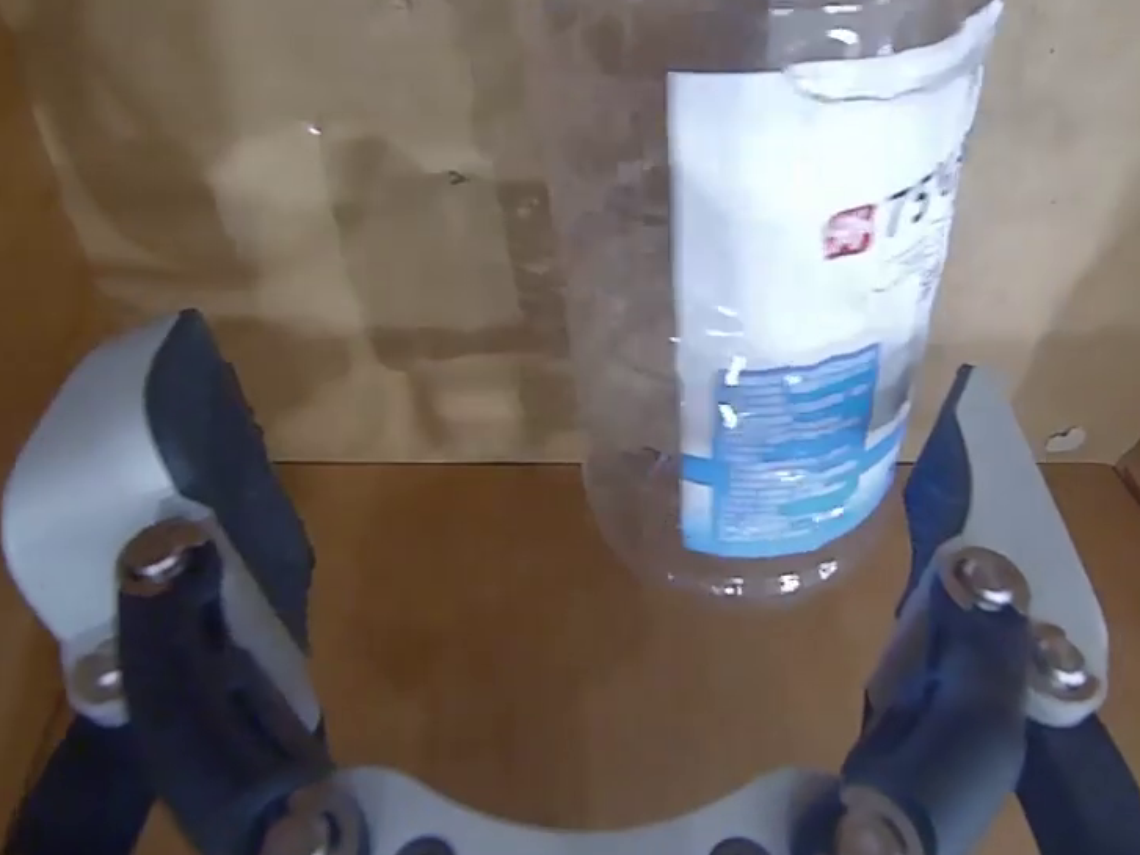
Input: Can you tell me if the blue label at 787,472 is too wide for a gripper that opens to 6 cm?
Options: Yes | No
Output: No
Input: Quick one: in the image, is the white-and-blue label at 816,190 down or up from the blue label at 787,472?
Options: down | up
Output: up
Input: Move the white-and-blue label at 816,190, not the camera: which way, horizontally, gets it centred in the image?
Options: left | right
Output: left
